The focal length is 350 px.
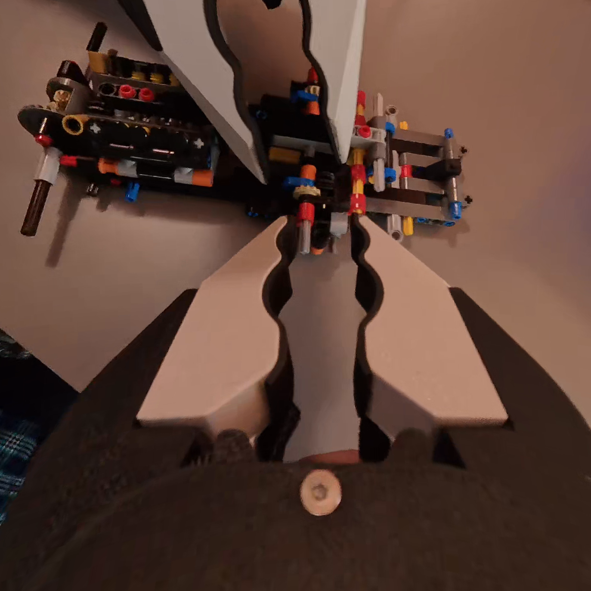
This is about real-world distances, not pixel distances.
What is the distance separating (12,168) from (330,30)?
0.516 ft

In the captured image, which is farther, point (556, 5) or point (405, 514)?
point (556, 5)

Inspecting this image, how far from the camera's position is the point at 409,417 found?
0.068 metres

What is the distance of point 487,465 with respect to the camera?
5.8cm

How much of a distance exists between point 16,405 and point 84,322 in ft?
0.443

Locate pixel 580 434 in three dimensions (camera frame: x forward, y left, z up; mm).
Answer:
(60, -50, -24)

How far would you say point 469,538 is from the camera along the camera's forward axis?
0.157 ft

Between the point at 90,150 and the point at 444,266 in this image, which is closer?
the point at 90,150

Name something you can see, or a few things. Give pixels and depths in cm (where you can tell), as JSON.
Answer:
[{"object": "model", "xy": [135, 143], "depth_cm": 14.4}, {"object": "grey axle", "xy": [304, 234]}]

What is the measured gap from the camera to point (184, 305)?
0.299ft

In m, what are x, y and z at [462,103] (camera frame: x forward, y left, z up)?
(0.205, -0.111, 0.128)

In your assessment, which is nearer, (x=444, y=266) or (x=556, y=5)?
(x=444, y=266)

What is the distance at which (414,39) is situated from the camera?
0.689 ft

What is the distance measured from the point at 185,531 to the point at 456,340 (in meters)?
0.061

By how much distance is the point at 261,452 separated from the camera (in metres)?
0.157

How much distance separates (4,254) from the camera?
0.527ft

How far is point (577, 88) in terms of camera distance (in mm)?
218

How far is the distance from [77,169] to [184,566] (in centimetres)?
17.2
